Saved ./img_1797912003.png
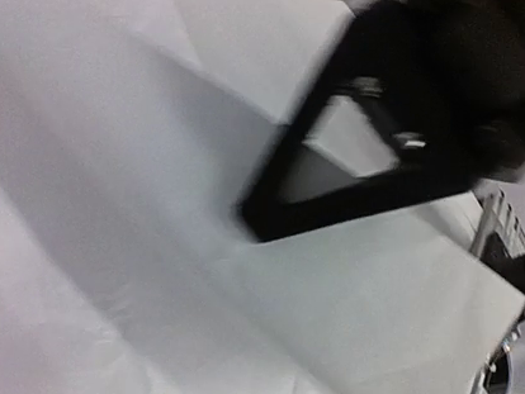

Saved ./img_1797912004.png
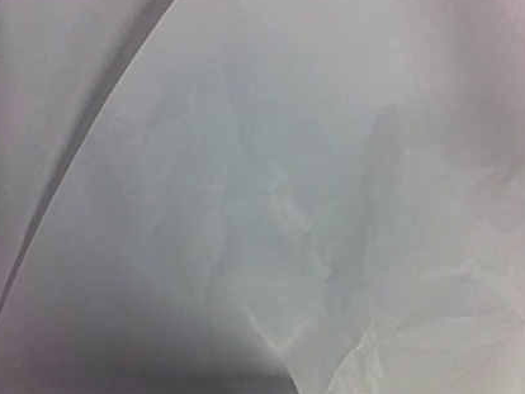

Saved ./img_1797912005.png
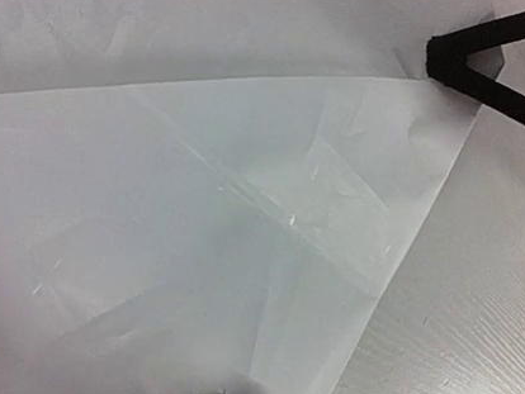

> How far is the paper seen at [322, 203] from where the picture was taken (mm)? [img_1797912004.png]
124 mm
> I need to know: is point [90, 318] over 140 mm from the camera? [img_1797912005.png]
No
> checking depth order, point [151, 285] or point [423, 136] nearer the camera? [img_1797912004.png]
Point [151, 285]
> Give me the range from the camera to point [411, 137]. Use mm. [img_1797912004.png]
144 mm
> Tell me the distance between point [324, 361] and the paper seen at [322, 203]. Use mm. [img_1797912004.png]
47 mm
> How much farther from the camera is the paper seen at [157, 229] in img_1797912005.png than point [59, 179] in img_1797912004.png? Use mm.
27 mm
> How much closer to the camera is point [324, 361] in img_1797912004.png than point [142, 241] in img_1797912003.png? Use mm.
158 mm
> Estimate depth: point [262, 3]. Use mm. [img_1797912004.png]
121 mm
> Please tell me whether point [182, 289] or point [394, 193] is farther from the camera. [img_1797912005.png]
Point [394, 193]
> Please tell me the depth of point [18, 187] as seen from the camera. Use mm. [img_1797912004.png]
87 mm
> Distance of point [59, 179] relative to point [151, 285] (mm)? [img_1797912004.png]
33 mm
